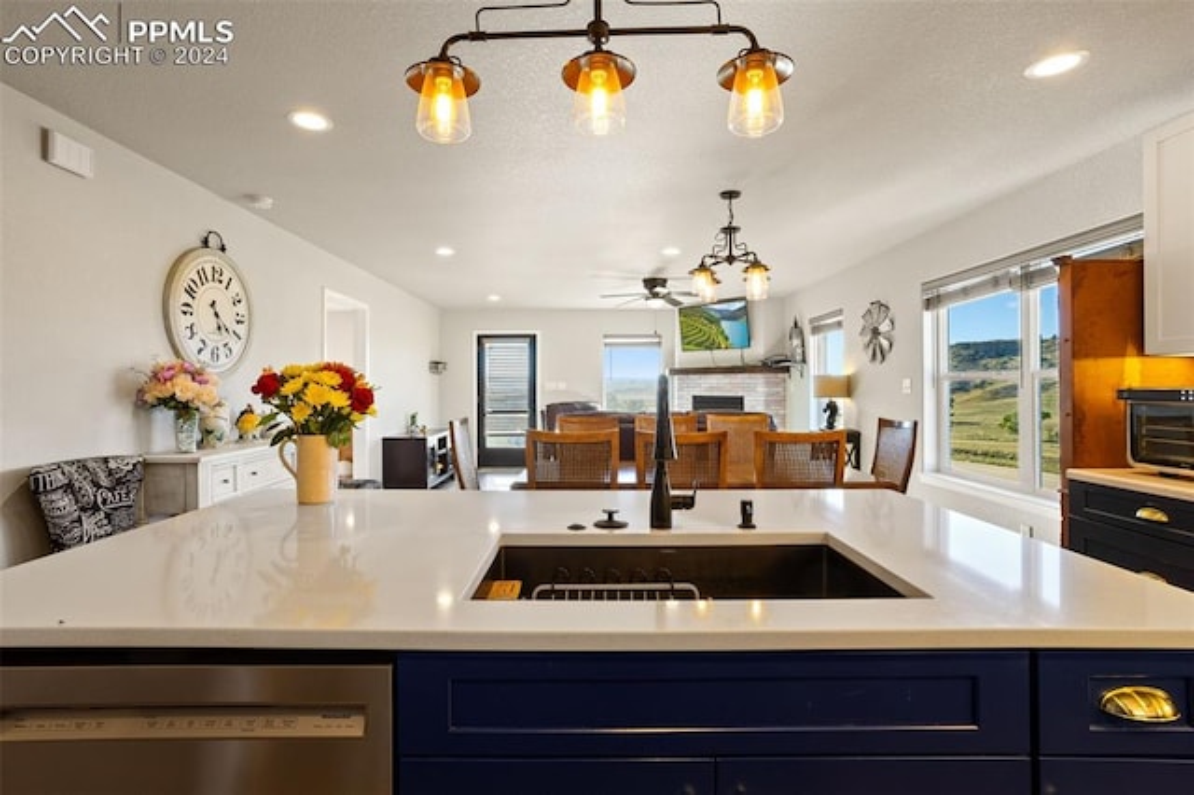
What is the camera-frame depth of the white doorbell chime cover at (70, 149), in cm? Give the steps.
Opposite edges: (40, 142), (94, 165)
Real span across the view ≈ 24.6 cm
Span in the image = √((94 − 40)² + (165 − 142)²) = 59 px
Focal length ≈ 600 px
Depth = focal length × real span / span in the image = 600 × 24.6 / 59 = 250.2 cm
